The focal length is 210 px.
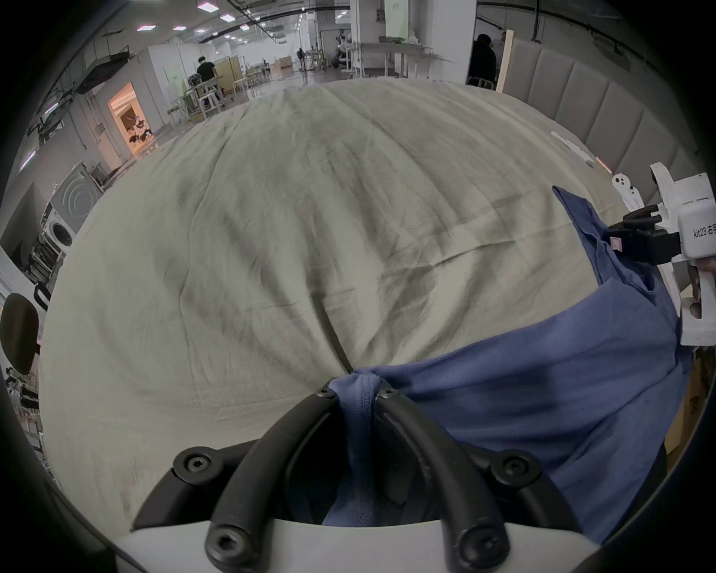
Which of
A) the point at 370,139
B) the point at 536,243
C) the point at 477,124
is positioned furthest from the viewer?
the point at 477,124

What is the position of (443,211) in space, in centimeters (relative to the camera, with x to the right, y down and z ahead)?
(6.1, -5.5, 13.9)

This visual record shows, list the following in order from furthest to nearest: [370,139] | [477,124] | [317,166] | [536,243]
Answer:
[477,124] → [370,139] → [317,166] → [536,243]

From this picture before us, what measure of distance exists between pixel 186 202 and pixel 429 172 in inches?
9.65

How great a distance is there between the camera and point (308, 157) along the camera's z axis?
0.177 metres

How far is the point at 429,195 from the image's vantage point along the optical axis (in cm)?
14.6

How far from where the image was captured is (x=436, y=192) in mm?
147

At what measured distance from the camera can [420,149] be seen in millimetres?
183

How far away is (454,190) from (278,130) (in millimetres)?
246

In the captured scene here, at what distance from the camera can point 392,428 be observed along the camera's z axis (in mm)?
70

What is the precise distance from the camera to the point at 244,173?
17.4cm

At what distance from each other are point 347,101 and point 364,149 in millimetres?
230

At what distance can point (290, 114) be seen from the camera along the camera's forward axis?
26.5 cm

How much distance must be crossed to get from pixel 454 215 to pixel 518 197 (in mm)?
87

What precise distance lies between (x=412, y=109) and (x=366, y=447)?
16.18 inches

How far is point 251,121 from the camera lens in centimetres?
27.7

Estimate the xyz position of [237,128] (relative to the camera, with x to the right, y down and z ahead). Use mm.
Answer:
(-215, -284, 267)

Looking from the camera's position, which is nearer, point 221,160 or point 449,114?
point 221,160

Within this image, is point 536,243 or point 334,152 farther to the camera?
point 334,152

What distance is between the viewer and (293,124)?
0.770 ft

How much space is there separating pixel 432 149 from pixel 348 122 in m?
0.123

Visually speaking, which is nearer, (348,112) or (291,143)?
(291,143)

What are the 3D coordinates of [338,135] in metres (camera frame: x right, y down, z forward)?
(-0.023, -0.172, 0.201)
